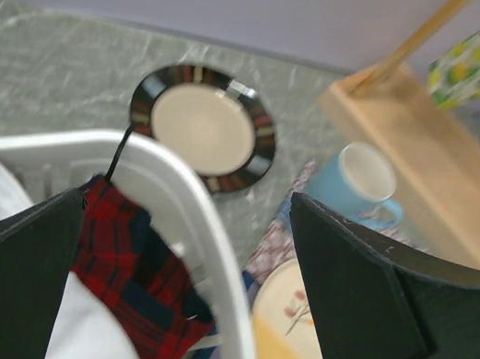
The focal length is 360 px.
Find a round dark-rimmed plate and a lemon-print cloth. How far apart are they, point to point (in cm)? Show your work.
Round dark-rimmed plate: at (211, 119), depth ≈ 55.3 cm
Lemon-print cloth: at (462, 75), depth ≈ 45.5 cm
Difference in the image plane ≈ 32.1 cm
Depth difference = 55.3 − 45.5 = 9.8 cm
Total distance = √(difference in the image plane² + depth difference²) = √(32.1² + 9.8²) = 33.6 cm
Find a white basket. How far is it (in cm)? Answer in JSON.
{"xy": [151, 176], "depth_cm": 32.7}
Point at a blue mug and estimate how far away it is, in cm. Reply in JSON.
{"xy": [352, 191], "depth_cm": 45.1}
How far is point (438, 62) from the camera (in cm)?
48.8
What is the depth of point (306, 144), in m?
0.60
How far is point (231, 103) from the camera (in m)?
0.58
